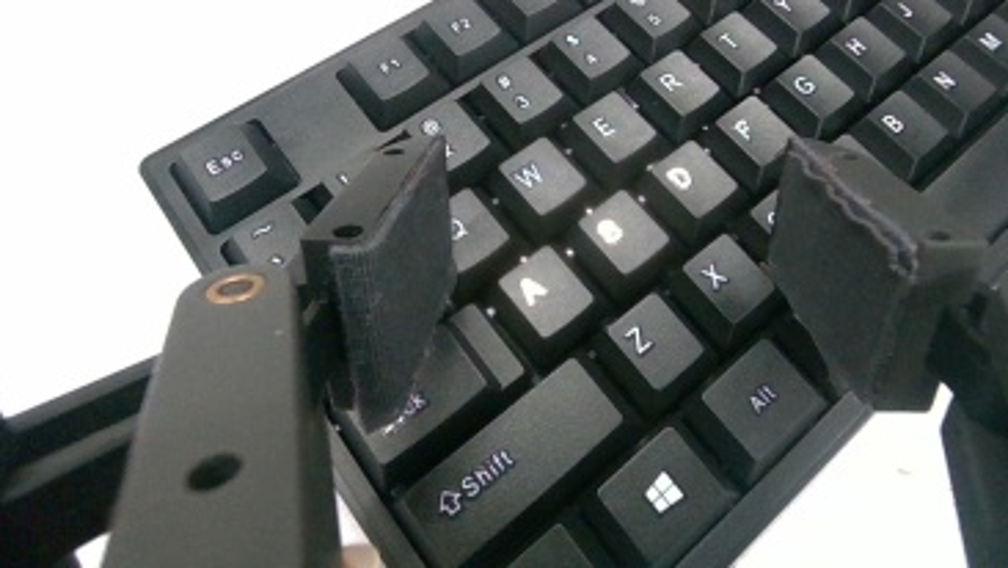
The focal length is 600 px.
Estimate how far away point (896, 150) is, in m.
0.127
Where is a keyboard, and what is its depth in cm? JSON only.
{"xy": [728, 37], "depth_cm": 13.5}
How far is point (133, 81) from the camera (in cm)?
14.7
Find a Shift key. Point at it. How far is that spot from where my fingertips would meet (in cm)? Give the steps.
Where the fingertips would meet: at (599, 211), depth ≈ 10.8 cm
Shift key: at (530, 459), depth ≈ 9.8 cm
Forward = object depth - fingertip depth = 9.8 - 10.8 = -1.0 cm
Right of the fingertips ≈ -1.2 cm
Down from the fingertips ≈ 4.1 cm
Distance = sqrt(forward^2 + right^2 + down^2) = sqrt((-1.0)^2 + (-1.2)^2 + 4.1^2) = 4.4 cm
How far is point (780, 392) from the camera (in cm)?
10.5
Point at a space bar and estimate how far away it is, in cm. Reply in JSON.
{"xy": [1001, 175], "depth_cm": 12.7}
